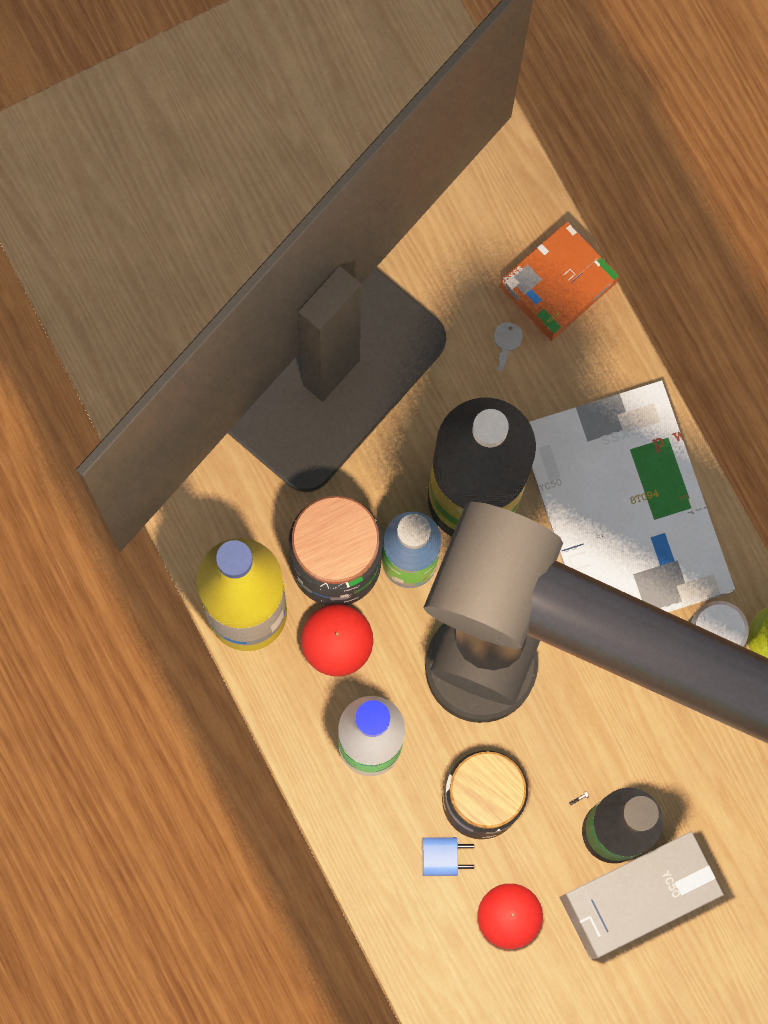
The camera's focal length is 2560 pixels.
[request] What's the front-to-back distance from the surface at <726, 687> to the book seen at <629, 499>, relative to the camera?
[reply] It's 0.50 m deeper.
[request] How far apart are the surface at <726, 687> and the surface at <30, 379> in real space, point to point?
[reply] About 1.44 m, straight-line.
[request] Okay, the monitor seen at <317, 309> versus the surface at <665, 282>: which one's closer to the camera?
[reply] The monitor seen at <317, 309> is closer.
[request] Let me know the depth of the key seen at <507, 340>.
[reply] That's 2.51 m.
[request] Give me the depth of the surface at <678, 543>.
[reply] It's 2.46 m away.
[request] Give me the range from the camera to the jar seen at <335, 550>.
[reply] About 2.34 m from the camera.
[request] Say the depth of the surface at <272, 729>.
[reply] Roughly 2.43 m.
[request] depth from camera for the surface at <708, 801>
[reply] It's roughly 2.43 m from the lens.
